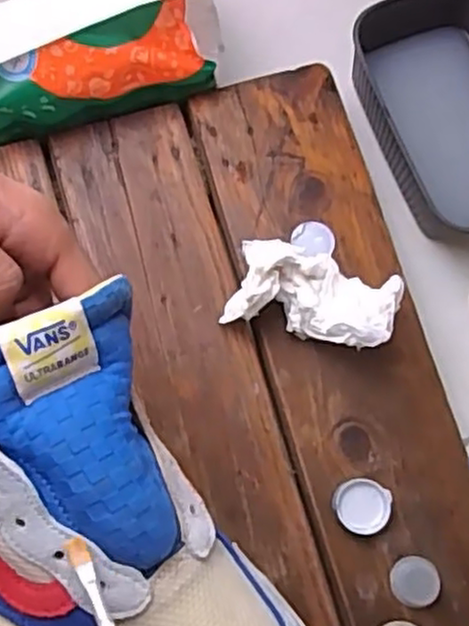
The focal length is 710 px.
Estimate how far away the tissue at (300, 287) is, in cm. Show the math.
Edge pixels: (241, 280), (394, 325)
True size ≈ 9.3 cm
Apparent size = sqrt((394 - 241)^2 + (325 - 280)^2) = 159 px
Distance = focal length * true size / apparent size = 710 * 9.3 / 159 = 41.5 cm
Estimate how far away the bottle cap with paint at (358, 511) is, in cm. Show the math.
Edge pixels: (331, 507), (393, 507)
True size ≈ 3.5 cm
Apparent size = 393 - 331 = 62 px
Distance = focal length * true size / apparent size = 710 * 3.5 / 62 = 40.1 cm
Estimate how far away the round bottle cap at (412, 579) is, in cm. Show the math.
Edge pixels: (415, 555), (415, 609)
True size ≈ 3.1 cm
Apparent size = 609 - 555 = 54 px
Distance = focal length * true size / apparent size = 710 * 3.1 / 54 = 40.8 cm
